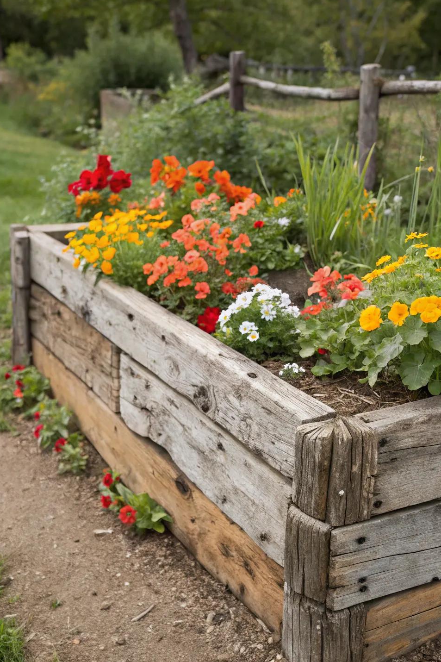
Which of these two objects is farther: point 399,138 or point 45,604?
point 399,138

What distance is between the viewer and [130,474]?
10.1 feet

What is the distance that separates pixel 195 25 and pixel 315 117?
1414cm

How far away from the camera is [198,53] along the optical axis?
22.4m

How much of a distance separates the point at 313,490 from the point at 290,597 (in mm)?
374

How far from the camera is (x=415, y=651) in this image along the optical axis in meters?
2.09

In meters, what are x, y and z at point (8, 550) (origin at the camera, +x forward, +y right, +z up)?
(2.79, -0.85, -0.88)

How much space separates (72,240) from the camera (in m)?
3.36

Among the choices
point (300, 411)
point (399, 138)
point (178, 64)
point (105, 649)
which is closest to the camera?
point (300, 411)

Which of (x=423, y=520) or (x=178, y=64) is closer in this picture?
(x=423, y=520)

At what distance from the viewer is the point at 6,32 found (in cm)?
3117

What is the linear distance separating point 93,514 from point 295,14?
2341 centimetres

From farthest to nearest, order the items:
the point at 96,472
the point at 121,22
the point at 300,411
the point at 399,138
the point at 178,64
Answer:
the point at 121,22, the point at 178,64, the point at 399,138, the point at 96,472, the point at 300,411

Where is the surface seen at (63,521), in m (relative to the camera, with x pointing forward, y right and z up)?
(3.01, -0.68, -0.82)

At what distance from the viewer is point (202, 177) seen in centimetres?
372

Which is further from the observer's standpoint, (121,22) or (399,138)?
(121,22)

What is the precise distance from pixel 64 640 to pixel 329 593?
3.18 ft

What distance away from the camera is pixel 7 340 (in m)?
4.85

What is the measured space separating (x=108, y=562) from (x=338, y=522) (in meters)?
1.25

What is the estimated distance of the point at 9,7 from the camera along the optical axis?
27176 mm

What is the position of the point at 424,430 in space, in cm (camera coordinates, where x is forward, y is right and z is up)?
(186, 55, -27)

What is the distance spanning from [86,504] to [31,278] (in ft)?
5.25

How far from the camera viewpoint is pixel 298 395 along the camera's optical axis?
6.58ft
